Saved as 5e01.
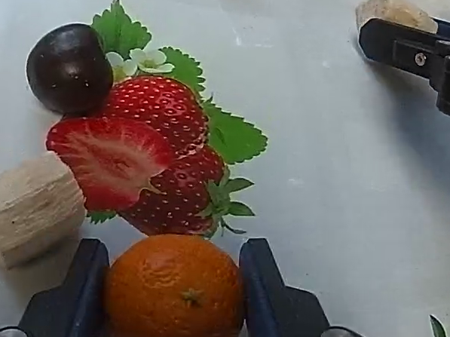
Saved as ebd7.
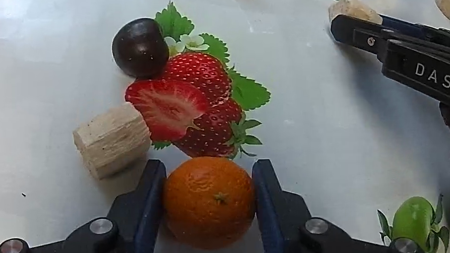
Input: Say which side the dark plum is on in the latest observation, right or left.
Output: left
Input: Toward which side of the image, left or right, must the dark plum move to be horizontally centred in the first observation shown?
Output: right
